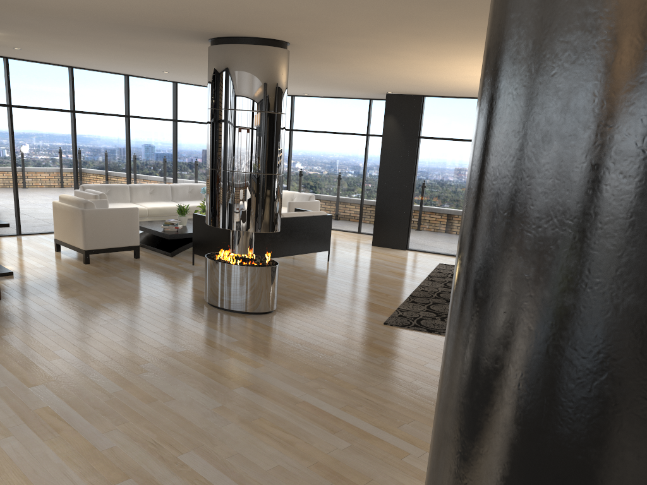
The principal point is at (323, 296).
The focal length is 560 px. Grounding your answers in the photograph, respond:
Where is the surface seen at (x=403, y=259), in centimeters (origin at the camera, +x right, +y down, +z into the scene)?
(136, -61, 949)

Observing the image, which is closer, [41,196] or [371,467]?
[371,467]

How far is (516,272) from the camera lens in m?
0.96

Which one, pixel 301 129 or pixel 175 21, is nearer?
pixel 175 21

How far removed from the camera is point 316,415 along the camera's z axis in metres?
3.88

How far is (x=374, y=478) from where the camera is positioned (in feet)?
10.5

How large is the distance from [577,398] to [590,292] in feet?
0.60

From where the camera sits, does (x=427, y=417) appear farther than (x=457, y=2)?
Yes

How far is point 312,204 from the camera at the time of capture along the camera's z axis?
1054 centimetres

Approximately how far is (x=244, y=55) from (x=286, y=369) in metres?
3.00

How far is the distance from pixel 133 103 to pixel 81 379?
741 cm

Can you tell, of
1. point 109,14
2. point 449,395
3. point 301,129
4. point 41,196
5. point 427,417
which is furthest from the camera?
point 301,129

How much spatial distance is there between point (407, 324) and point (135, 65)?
5772mm

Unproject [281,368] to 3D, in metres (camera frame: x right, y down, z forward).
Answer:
(-0.35, 0.60, 4.64)

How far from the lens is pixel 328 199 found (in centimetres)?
1205

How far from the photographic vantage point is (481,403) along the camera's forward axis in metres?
1.04

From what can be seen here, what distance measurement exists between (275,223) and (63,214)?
3.77 meters

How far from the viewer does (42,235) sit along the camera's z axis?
9282mm

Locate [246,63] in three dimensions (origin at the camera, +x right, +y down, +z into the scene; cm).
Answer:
(-74, -221, 530)

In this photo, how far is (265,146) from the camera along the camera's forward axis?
5503 mm

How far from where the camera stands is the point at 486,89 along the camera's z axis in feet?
3.27

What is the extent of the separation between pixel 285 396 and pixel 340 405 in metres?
0.42

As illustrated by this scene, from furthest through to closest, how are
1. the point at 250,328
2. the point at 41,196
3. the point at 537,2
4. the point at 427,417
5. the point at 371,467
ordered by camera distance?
the point at 41,196, the point at 250,328, the point at 427,417, the point at 371,467, the point at 537,2
